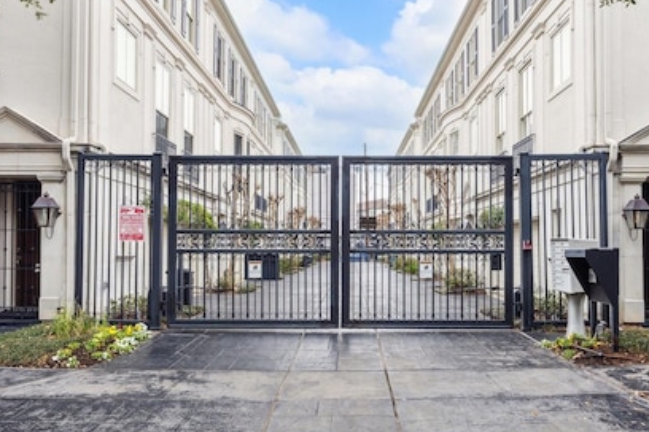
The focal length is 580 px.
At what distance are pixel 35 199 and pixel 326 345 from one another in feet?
20.5

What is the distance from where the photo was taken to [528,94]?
14.1 metres

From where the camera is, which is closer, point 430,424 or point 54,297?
point 430,424

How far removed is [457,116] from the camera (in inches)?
899

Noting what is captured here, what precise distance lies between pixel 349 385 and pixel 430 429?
1.52 metres

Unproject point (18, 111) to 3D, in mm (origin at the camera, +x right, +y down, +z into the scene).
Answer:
(-5267, -1806, 10064)

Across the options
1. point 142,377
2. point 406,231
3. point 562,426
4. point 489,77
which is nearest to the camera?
point 562,426

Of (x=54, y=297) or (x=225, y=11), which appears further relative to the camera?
(x=225, y=11)

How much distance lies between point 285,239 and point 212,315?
2530 mm

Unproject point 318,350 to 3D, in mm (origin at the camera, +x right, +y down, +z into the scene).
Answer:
(-70, 1849, 8130)

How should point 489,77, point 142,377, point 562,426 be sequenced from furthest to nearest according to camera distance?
point 489,77 → point 142,377 → point 562,426

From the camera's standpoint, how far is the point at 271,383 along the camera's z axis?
6.47m

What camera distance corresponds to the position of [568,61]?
36.5 feet

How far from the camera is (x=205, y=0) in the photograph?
60.3 ft

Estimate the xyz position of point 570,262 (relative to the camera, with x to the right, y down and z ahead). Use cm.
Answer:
(336, 63, 789)

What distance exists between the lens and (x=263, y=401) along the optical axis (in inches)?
231

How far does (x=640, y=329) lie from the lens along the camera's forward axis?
8440 millimetres

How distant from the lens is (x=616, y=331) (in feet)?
24.3

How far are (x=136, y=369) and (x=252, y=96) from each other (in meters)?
23.3

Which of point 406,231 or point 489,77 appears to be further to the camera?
point 489,77

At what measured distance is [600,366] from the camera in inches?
277

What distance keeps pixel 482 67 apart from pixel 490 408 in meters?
15.1

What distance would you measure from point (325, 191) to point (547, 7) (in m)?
6.68
